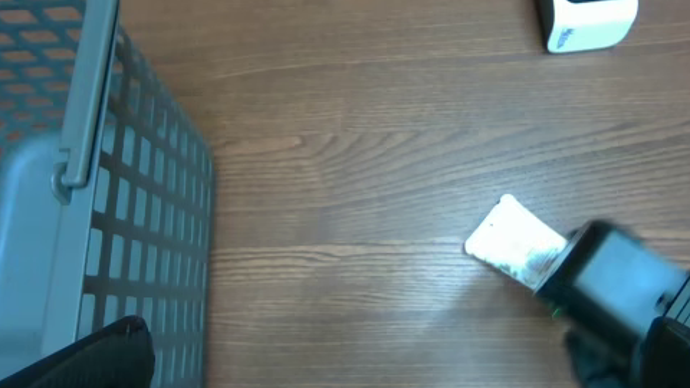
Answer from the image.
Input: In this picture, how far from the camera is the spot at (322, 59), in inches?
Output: 21.7
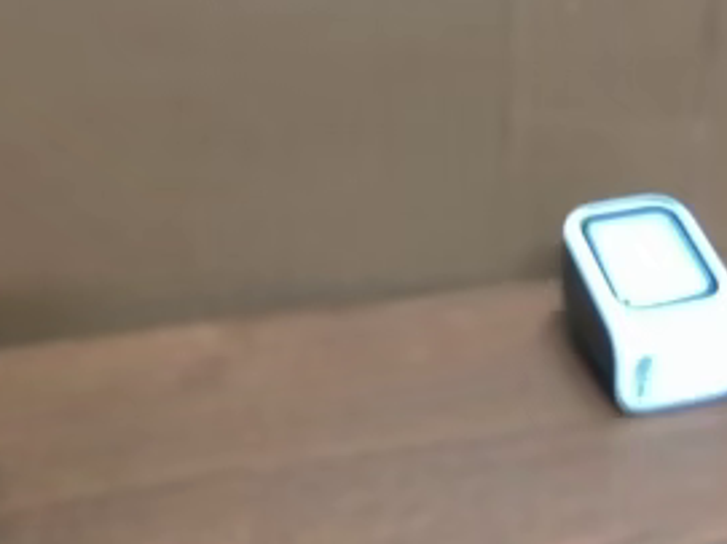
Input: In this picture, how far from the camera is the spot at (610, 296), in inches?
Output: 22.0
